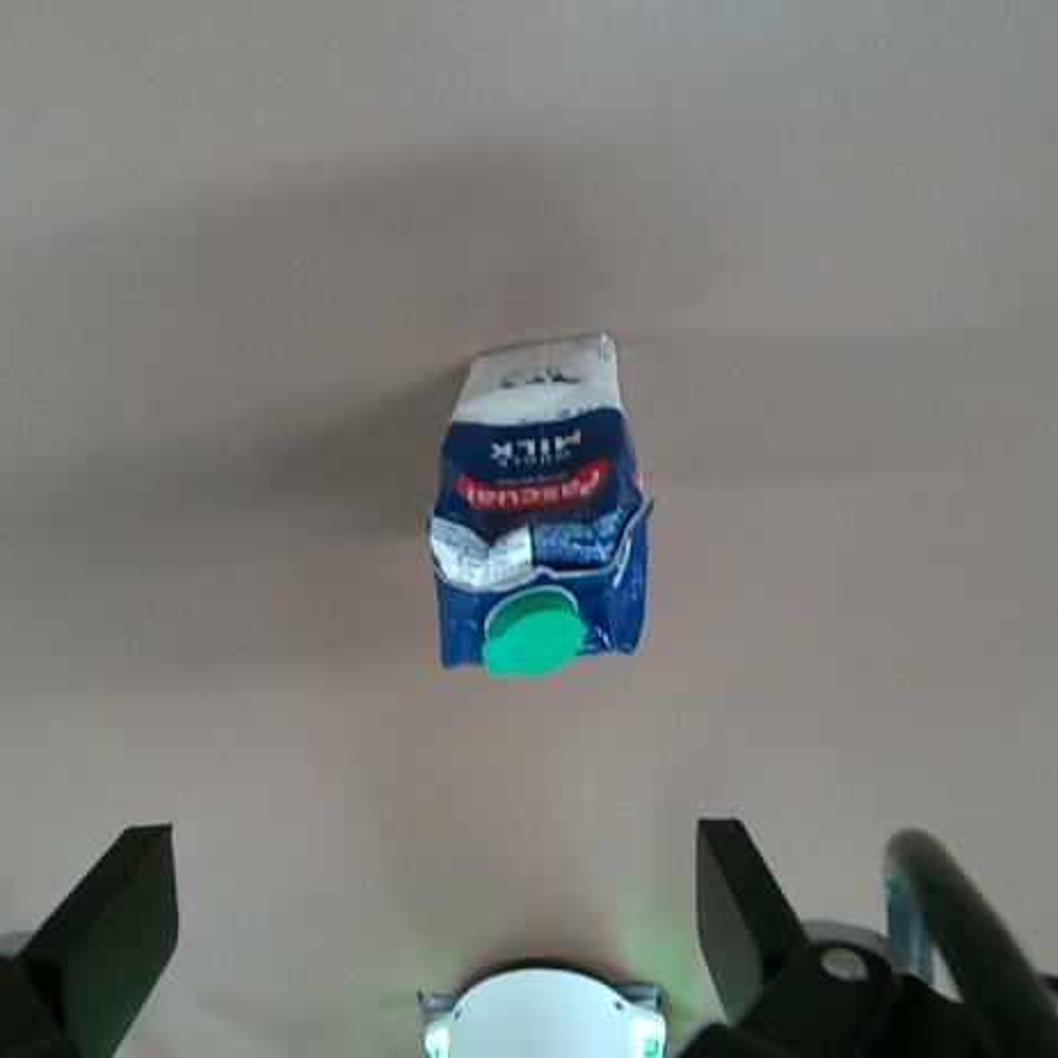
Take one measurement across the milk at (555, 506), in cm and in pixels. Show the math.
True span ~ 7.4 cm
Opposite edges: (428, 519), (644, 497)
Span in the image = sqrt((644 - 428)**2 + (519 - 497)**2) = 217 px
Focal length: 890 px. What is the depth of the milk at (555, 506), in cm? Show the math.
Depth = focal length * true span / span in the image = 890 * 7.4 / 217 = 30.4 cm
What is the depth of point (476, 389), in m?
0.399
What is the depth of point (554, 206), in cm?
42.2
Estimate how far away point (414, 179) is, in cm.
42.0
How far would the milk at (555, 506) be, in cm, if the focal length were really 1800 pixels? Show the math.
Depth = focal length * true span / span in the image = 1800 * 7.4 / 217 = 61.4 cm
